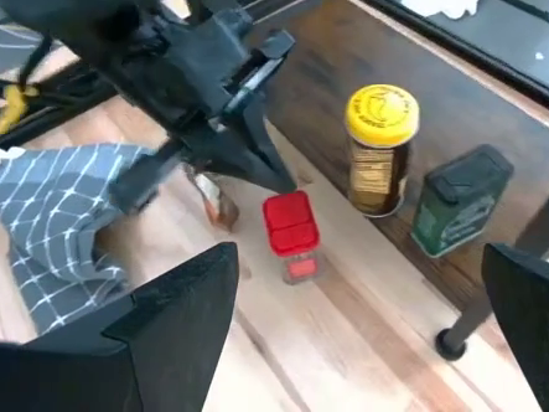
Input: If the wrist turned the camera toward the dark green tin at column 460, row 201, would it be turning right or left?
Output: right
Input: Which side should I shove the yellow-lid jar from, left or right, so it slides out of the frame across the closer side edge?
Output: left
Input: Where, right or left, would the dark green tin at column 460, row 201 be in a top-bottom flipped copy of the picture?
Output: right
